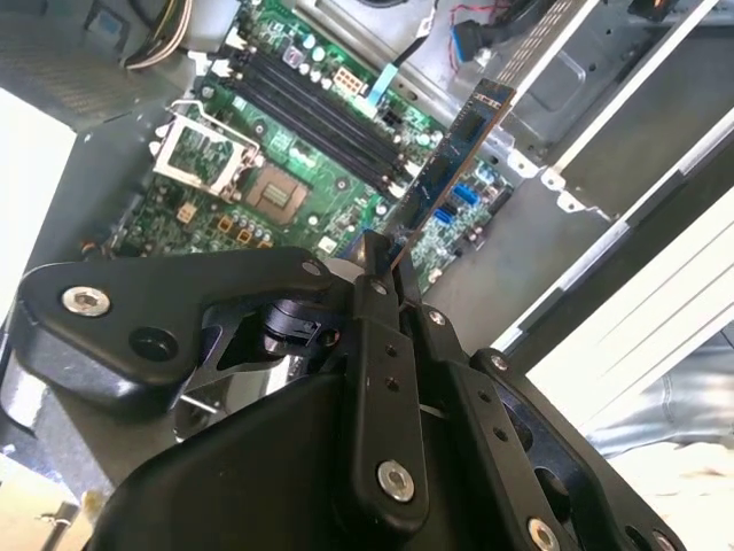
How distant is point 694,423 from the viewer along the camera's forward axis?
0.82 metres

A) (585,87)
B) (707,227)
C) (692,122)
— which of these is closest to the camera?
(707,227)

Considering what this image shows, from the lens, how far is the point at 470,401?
0.285ft

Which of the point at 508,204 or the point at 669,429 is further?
the point at 669,429

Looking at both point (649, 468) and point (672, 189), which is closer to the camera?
point (672, 189)

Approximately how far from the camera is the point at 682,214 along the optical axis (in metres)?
0.22

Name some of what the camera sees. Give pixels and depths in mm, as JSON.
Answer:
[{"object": "table", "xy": [648, 344], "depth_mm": 239}]

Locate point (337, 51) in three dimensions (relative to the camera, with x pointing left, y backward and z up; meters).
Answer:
(0.020, -0.317, 0.157)

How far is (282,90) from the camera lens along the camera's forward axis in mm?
324

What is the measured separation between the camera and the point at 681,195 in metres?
0.21

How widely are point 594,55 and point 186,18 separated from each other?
29.7cm

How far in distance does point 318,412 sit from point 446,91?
32.2 centimetres

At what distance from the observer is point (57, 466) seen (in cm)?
6.7

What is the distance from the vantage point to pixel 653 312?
0.23 meters

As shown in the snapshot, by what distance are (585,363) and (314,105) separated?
247 mm

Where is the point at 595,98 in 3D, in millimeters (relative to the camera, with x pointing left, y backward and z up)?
(-178, -349, 137)

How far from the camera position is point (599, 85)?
0.35 metres

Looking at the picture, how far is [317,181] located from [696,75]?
25.6cm
